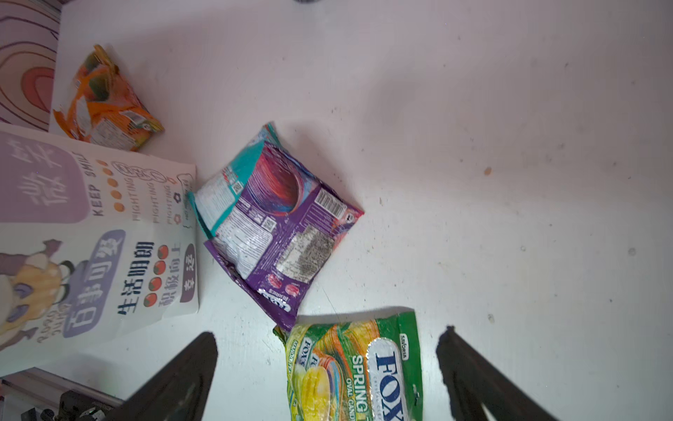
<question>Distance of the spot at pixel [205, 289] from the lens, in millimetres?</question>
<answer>~338 millimetres</answer>
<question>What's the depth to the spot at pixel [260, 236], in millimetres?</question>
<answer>~247 millimetres</answer>
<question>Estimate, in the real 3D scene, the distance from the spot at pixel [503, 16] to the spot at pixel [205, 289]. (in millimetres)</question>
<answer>~473 millimetres</answer>
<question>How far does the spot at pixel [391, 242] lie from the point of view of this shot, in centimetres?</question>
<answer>~26.3 centimetres</answer>
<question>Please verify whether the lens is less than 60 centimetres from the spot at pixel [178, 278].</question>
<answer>yes</answer>
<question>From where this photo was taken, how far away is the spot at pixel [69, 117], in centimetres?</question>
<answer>~42.6 centimetres</answer>
